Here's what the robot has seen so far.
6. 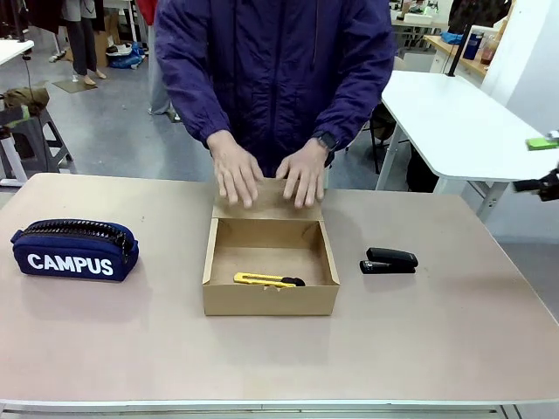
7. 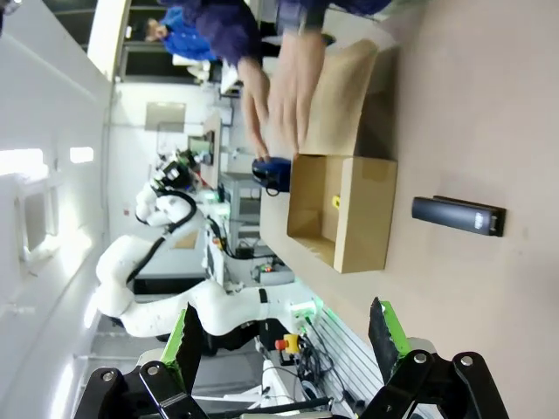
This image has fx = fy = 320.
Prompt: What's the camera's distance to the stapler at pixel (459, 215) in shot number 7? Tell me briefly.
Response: About 0.32 meters.

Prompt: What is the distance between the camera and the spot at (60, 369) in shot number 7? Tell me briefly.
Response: Looks like 2.54 meters.

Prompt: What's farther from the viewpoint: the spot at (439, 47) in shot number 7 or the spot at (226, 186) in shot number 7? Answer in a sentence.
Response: The spot at (226, 186) in shot number 7 is more distant.

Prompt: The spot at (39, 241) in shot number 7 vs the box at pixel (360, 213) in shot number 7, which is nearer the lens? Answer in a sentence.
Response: It's the box at pixel (360, 213) in shot number 7.

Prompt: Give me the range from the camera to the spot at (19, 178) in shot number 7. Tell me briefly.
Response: 2.07 meters, roughly.

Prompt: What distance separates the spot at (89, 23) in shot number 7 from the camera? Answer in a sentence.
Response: I'd estimate 4.35 meters.

